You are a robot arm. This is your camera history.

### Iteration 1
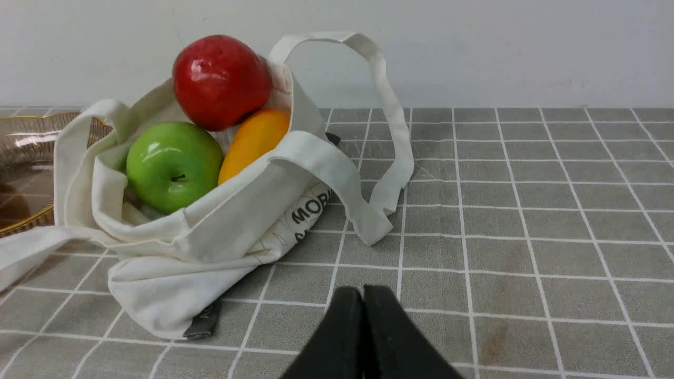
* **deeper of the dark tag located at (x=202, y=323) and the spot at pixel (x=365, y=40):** spot at pixel (x=365, y=40)
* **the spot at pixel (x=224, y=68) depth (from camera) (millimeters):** 390

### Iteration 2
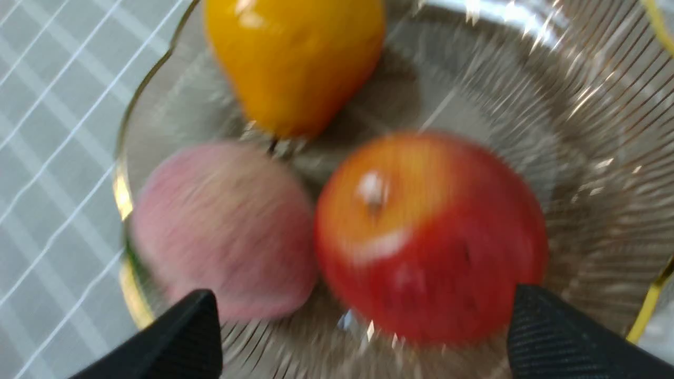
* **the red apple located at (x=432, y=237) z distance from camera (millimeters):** 145
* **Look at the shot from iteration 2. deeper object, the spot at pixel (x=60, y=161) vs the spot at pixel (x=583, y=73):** spot at pixel (x=60, y=161)

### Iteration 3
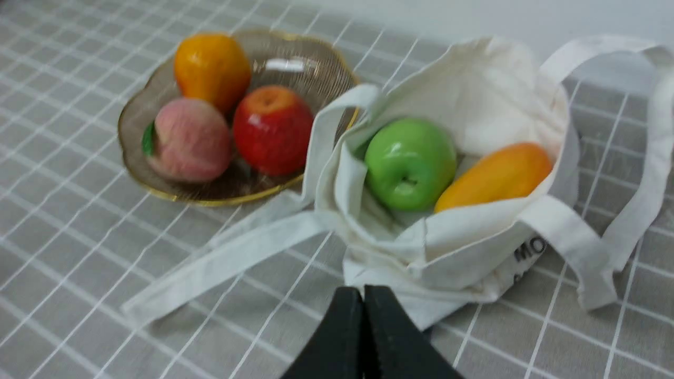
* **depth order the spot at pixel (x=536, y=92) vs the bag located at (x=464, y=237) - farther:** spot at pixel (x=536, y=92)
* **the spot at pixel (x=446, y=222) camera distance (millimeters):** 352

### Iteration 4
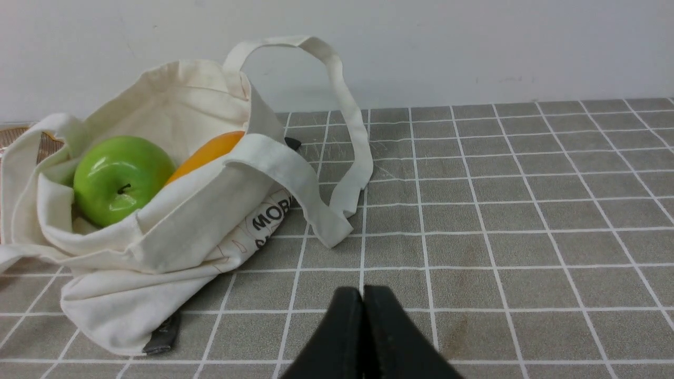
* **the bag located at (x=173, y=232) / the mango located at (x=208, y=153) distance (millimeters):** 82
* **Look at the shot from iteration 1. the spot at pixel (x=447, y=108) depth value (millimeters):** 580
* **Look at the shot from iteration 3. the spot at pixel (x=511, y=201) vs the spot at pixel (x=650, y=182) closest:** spot at pixel (x=511, y=201)
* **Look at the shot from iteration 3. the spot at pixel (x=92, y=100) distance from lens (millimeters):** 609
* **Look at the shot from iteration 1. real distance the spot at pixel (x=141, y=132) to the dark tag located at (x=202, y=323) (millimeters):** 195
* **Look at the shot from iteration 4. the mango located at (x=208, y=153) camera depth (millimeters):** 377
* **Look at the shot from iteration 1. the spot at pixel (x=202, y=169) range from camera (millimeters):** 392
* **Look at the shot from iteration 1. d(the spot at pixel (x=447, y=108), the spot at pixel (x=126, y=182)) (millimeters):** 370
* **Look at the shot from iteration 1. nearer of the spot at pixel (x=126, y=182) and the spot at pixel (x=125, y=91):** spot at pixel (x=126, y=182)
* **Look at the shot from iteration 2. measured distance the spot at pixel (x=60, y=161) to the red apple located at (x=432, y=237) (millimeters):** 287
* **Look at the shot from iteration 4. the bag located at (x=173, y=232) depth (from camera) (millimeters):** 320
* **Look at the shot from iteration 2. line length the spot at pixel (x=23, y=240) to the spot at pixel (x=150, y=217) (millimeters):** 190
